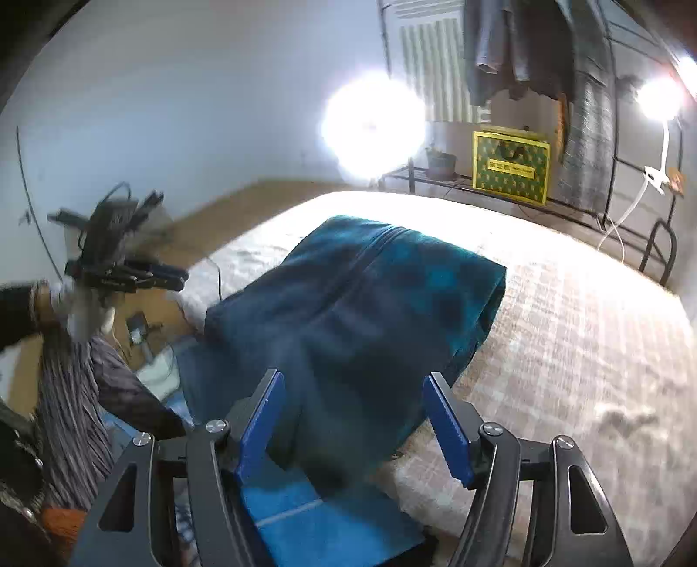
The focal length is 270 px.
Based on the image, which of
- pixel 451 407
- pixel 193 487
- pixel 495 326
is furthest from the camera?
pixel 495 326

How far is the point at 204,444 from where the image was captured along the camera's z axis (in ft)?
0.20

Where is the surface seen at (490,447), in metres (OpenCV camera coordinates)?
(0.041, 0.043, 0.063)

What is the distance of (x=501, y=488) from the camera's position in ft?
0.15

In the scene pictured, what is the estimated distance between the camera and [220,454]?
62 mm

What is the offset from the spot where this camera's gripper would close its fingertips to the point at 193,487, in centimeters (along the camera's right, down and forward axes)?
(-4.0, 0.9, -8.4)

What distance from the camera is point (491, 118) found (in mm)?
835

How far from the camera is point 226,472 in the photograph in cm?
5.7

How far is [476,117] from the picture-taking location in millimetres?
875

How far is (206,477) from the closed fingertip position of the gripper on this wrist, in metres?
0.09

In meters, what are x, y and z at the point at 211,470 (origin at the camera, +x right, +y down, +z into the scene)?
(-0.036, 0.044, 0.052)

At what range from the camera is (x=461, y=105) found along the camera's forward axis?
87.4 cm

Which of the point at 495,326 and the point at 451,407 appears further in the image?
the point at 495,326

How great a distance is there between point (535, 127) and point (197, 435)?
129.3 cm

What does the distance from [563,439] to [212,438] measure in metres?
0.11

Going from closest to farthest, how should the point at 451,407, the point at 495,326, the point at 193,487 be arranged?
the point at 193,487 → the point at 451,407 → the point at 495,326

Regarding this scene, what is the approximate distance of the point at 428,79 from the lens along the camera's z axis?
86.4 centimetres

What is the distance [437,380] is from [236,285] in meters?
0.39

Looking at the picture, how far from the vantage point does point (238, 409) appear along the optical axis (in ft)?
0.28

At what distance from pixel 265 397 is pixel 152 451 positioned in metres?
0.05

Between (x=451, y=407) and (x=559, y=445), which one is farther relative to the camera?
(x=451, y=407)

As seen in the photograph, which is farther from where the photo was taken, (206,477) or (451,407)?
(451,407)

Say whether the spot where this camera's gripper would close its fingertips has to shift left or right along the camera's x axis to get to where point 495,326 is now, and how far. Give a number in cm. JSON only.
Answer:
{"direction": "right", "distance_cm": 14.8}

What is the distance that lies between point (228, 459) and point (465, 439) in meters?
0.07

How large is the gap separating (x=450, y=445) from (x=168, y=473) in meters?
0.09

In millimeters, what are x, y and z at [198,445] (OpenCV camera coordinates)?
(-45, 42, 61)
